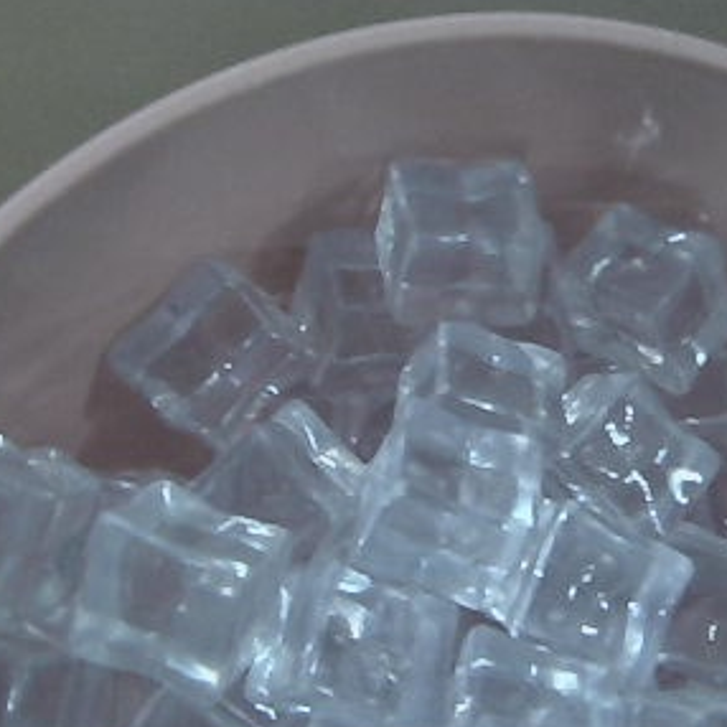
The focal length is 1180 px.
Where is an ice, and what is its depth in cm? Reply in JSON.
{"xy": [463, 235], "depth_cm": 19.3}
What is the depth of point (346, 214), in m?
0.203
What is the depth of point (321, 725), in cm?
17.6
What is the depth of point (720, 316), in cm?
20.1
